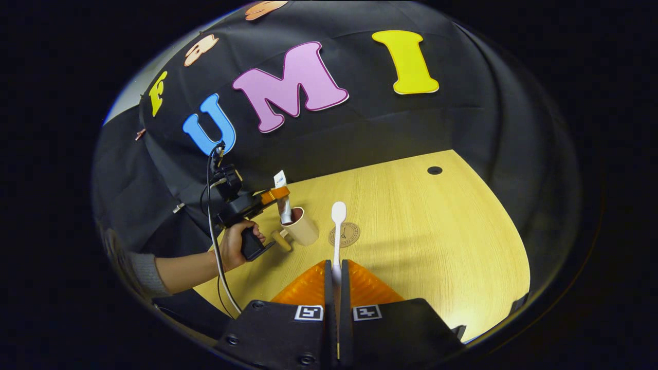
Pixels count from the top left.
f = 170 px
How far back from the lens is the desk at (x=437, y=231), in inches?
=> About 11.8 inches.
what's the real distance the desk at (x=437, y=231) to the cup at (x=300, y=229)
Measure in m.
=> They're about 0.330 metres apart.
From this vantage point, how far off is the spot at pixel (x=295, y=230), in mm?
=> Its depth is about 406 millimetres.
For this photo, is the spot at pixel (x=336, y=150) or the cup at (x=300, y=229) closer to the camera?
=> Closer: the cup at (x=300, y=229)
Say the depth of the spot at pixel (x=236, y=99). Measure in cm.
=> Estimated at 46.5 centimetres.
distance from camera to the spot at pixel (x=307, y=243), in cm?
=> Somewhere near 43.2 centimetres.
